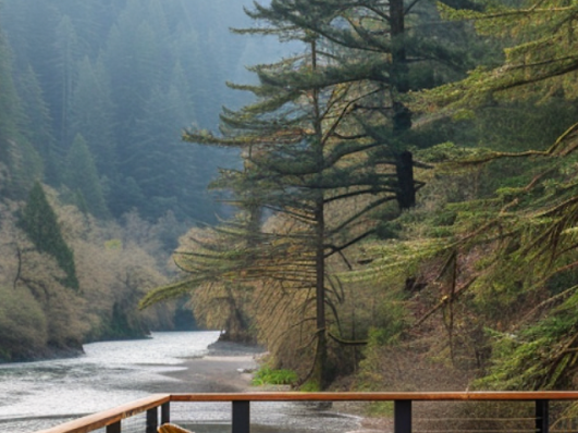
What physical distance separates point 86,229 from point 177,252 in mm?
25266

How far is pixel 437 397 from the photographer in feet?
16.0

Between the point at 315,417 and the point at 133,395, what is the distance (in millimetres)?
4531

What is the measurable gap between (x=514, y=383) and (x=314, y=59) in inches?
447

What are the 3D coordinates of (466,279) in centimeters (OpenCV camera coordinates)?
(234, 83, 1274)

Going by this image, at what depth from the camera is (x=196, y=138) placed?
18617 millimetres

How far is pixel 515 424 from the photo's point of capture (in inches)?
369

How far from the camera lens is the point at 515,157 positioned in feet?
30.4

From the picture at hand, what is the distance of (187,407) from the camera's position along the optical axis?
18090mm

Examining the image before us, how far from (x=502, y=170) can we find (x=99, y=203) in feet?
139

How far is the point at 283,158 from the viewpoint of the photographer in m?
18.2

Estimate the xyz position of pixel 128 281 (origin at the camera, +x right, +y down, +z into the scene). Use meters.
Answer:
(-6.92, 2.83, 41.79)

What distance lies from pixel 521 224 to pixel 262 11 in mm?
11251

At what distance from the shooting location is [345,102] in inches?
714

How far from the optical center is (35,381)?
77.3ft

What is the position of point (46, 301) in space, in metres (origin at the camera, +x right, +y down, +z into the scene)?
(-8.28, 2.94, 32.96)

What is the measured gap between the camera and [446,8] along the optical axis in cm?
1019
